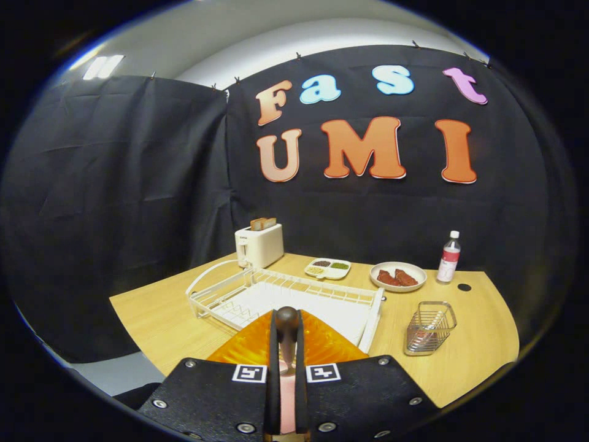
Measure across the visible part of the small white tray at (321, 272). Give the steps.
Actual size ≈ 15.7 cm
Opposite edges: (305, 267), (349, 269)
Apparent size = sqrt((349 - 305)^2 + (269 - 267)^2) = 44 px
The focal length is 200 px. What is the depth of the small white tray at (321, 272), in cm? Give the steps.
Distance from the camera = focal length * actual size / apparent size = 200 * 15.7 / 44 = 71.4 cm
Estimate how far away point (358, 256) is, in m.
0.817
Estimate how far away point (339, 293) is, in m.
0.517
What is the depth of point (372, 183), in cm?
72.8
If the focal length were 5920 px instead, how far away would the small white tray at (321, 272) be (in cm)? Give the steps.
Distance from the camera = focal length * actual size / apparent size = 5920 * 15.7 / 44 = 2112.4 cm
